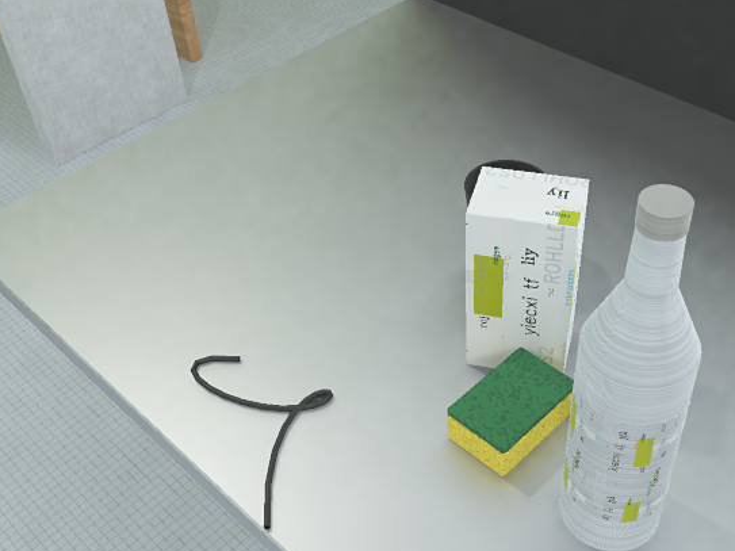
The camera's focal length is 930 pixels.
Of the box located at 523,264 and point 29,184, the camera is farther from point 29,184.
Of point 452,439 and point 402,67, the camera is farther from point 402,67.
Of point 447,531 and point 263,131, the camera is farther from point 263,131.
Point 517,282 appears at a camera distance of 74.7 centimetres.
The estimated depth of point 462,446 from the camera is 76.1 centimetres.
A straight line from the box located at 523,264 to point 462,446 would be 15.8 centimetres long.
